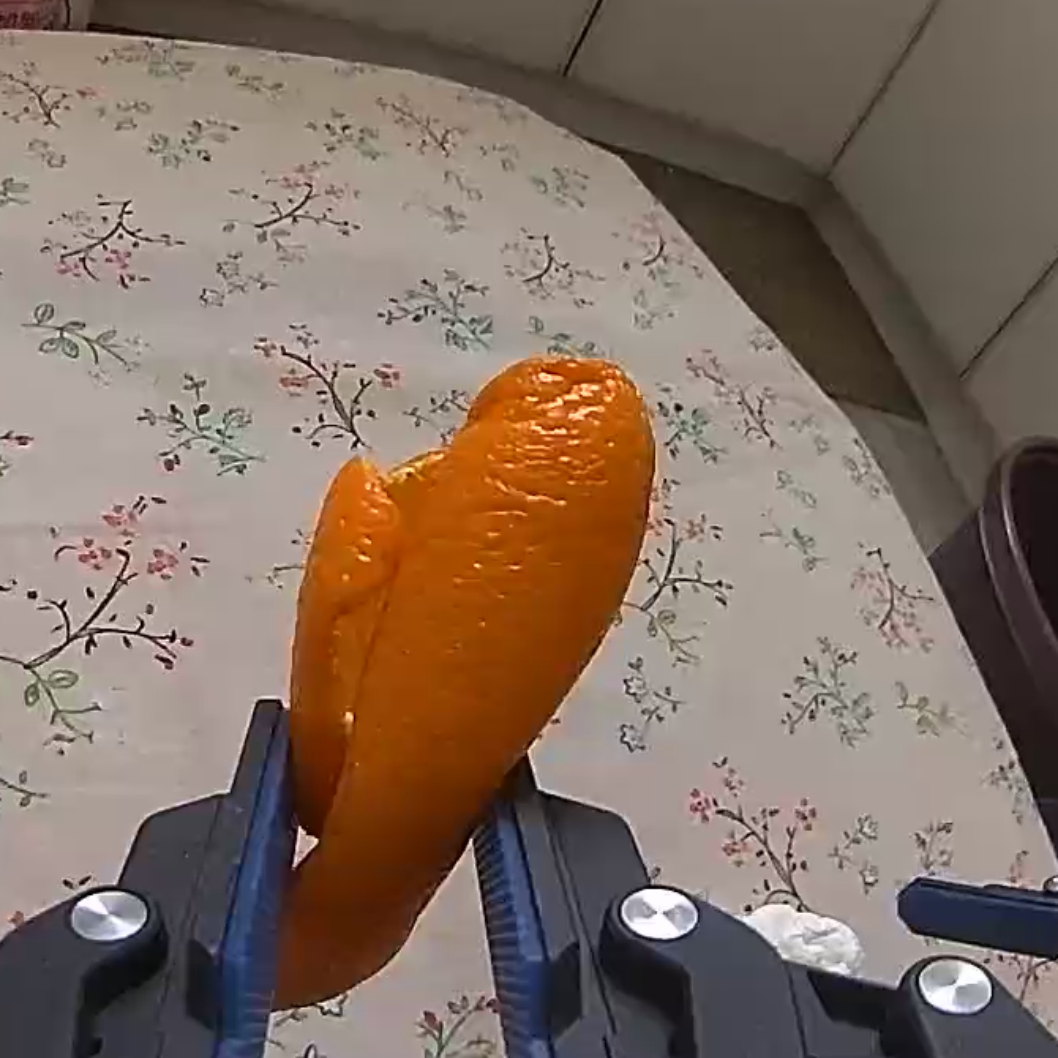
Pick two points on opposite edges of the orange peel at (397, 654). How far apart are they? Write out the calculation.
Physical size ≈ 3.0 cm
Edges: (298, 592), (536, 741)
Size in pixels = sqrt((536 - 298)^2 + (741 - 592)^2) = 281 px
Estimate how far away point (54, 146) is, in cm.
39.0
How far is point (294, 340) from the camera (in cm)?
35.7
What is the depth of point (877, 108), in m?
1.060
